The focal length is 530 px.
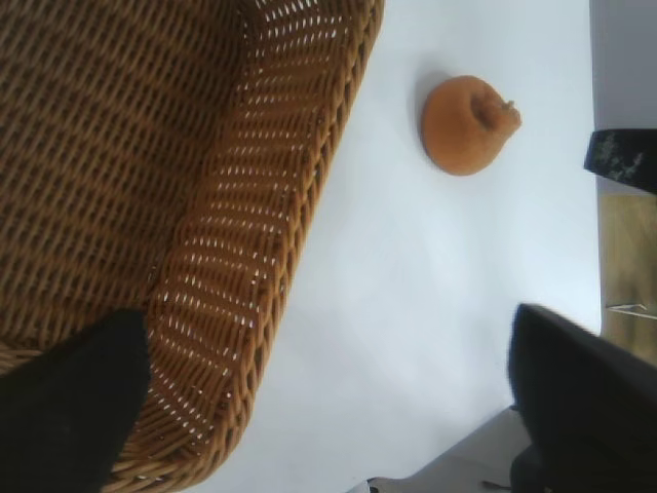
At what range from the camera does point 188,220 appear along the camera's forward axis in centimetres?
30.5

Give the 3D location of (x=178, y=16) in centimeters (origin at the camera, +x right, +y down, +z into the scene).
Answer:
(-8.8, -12.1, 30.0)

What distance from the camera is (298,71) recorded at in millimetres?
302

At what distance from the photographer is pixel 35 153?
260mm

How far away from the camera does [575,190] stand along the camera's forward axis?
0.636m

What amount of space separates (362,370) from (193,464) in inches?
8.45

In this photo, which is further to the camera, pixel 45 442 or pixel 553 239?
pixel 553 239

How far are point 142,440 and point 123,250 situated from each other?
4.06 inches

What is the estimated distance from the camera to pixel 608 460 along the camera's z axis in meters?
0.087

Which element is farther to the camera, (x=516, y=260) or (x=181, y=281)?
(x=516, y=260)

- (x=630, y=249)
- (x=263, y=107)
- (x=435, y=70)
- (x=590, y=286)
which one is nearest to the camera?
(x=263, y=107)

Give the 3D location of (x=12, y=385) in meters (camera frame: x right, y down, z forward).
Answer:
(-0.050, 0.024, 0.084)

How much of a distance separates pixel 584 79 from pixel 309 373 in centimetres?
49.2

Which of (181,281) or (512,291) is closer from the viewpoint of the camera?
(181,281)

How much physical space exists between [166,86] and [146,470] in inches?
7.73

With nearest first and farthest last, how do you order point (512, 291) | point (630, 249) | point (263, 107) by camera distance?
point (263, 107)
point (512, 291)
point (630, 249)

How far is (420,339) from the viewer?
469mm

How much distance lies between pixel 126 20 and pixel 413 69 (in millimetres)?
240

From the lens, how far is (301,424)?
0.388 m

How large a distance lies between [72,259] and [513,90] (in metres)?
0.445

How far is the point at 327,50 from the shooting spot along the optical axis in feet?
0.952

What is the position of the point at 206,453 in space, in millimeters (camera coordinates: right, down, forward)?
(-56, 96, 232)

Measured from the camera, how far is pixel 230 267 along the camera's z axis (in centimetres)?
27.7
